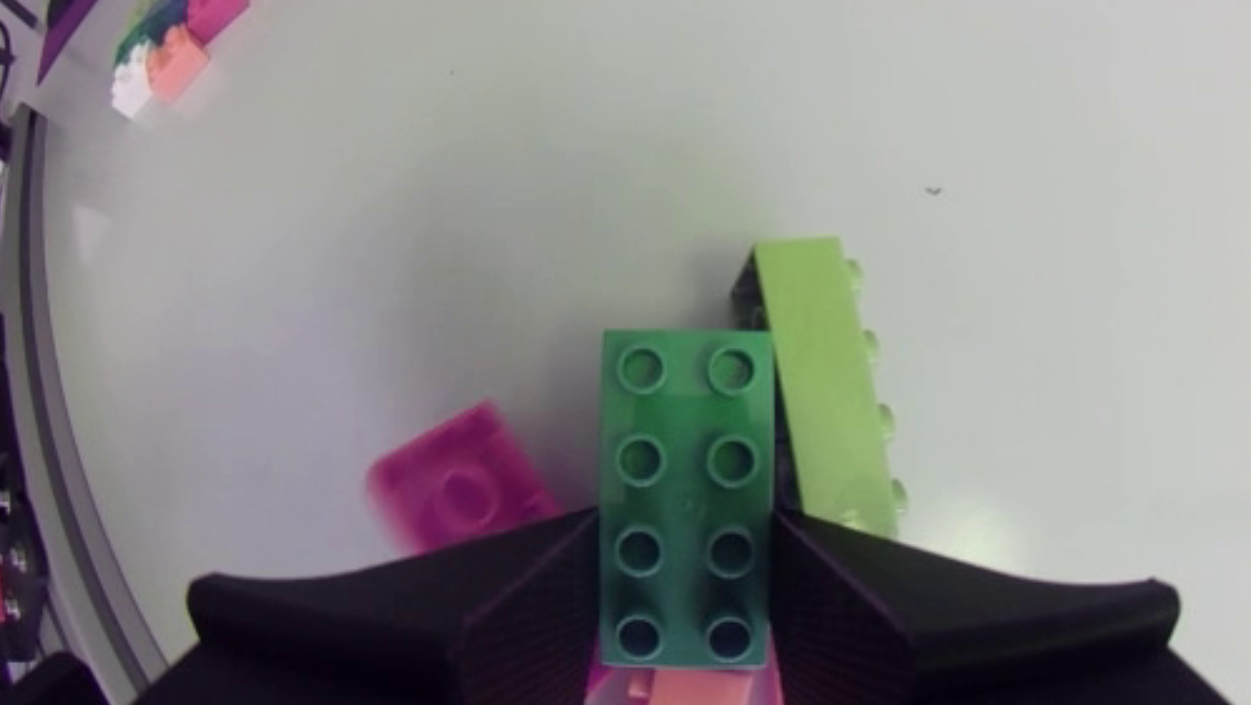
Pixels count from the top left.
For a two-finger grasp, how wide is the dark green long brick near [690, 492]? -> 3.2 centimetres wide.
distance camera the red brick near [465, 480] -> I'd estimate 11.8 centimetres.
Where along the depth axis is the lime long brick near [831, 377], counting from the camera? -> About 10.7 centimetres.
